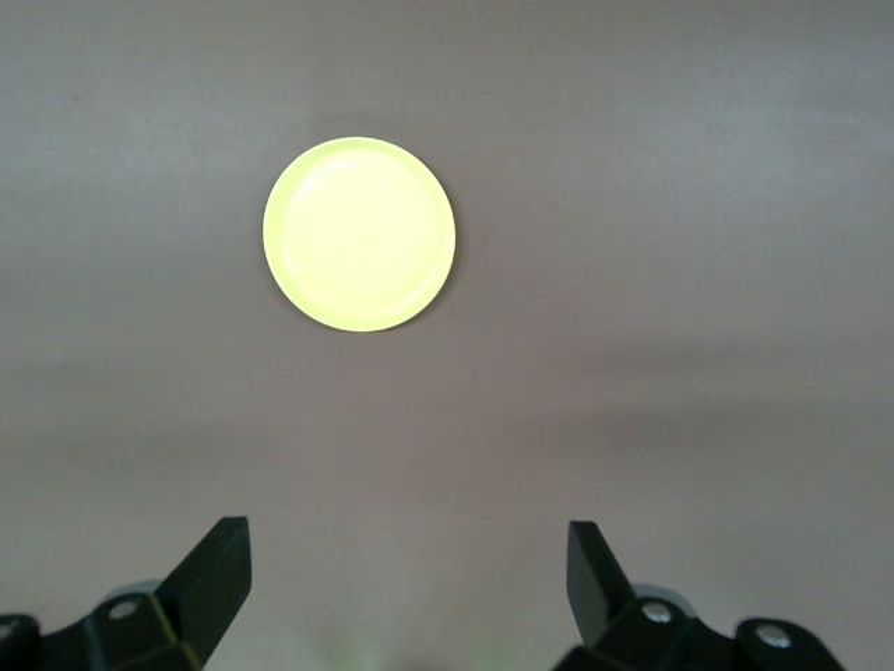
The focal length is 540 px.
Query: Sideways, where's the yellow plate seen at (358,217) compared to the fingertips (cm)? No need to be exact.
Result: 8 cm to the left
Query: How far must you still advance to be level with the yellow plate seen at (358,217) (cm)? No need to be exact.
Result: approximately 39 cm
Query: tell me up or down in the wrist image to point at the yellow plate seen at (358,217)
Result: up
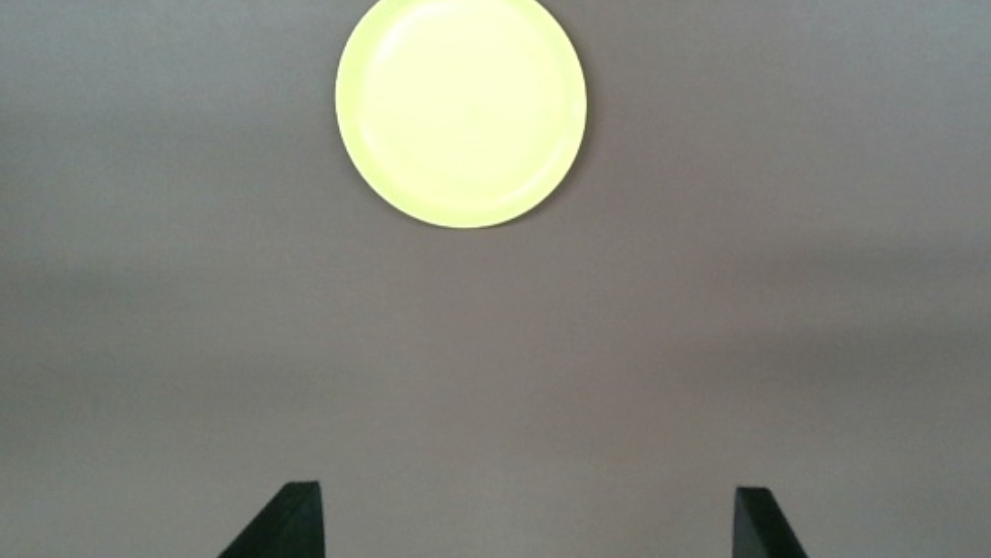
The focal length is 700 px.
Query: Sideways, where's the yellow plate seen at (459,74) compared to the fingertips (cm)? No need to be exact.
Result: 8 cm to the left
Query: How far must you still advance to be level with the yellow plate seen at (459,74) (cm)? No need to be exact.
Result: approximately 38 cm
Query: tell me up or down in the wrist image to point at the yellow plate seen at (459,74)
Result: up
